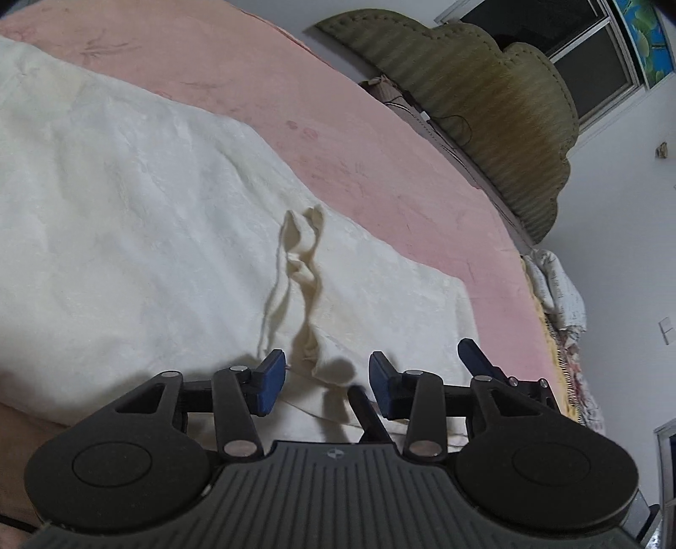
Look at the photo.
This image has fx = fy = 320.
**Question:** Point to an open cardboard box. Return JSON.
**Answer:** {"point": null}

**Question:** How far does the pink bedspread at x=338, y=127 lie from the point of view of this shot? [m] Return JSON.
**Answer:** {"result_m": 0.450}

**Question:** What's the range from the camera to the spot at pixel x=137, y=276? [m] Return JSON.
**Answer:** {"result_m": 0.137}

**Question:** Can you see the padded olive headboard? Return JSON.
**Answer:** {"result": true}

